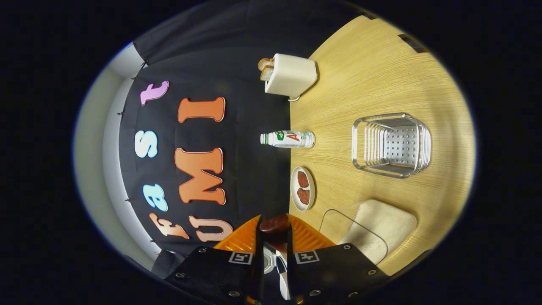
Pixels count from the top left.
Input: Hey, which is nearer the camera, pixel (x=365, y=138) or pixel (x=277, y=81)?
Output: Pixel (x=365, y=138).
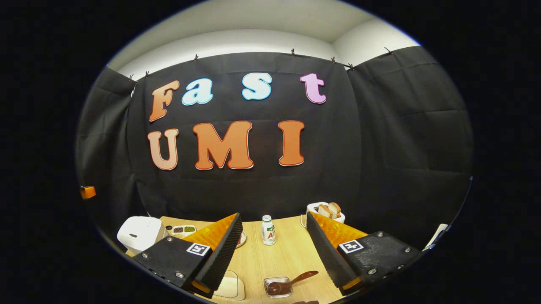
Input: Hey, which is nearer the camera, pixel (x=243, y=169) or pixel (x=280, y=221)?
Output: Pixel (x=280, y=221).
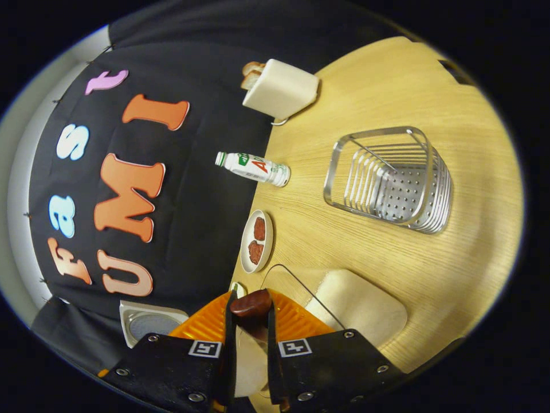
Input: Hey, which is nearer the camera, pixel (x=311, y=322) or pixel (x=101, y=238)?
Output: Pixel (x=311, y=322).
